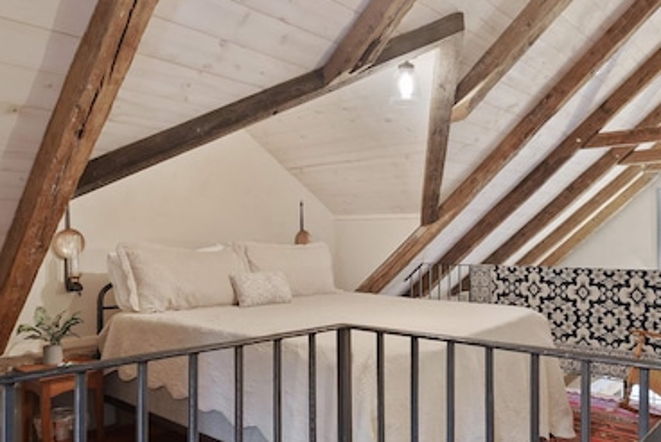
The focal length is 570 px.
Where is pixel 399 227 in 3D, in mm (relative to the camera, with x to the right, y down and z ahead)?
(582, 54, 4723)

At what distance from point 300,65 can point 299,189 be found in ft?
7.15

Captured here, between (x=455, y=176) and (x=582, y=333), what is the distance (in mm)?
1697

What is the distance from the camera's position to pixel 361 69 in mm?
2736

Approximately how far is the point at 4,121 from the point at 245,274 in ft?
5.88

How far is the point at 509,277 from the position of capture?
4.92 m

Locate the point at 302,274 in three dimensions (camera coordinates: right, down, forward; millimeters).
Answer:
(-196, 385, 4117)

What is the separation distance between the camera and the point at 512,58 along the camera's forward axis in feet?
10.2

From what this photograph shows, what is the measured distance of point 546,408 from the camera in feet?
10.4

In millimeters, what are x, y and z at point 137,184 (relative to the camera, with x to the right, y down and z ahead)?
(-1269, -241, 3828)

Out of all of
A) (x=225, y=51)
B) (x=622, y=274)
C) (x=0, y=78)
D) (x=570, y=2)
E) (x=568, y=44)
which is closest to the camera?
(x=0, y=78)

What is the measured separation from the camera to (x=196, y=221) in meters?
4.17

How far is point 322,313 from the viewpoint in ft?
10.6

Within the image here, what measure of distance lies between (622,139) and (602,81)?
1.54ft

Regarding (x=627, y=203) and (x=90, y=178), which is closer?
(x=90, y=178)

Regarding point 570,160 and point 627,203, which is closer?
point 570,160

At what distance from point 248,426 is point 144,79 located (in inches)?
61.5

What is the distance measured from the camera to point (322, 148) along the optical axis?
14.0ft

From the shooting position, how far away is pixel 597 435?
3.32 meters

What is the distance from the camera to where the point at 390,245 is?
4.86 m

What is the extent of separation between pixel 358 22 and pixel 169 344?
1840 millimetres

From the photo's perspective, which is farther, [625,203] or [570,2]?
[625,203]

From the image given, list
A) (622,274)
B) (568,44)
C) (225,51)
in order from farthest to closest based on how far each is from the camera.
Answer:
(622,274) > (568,44) > (225,51)
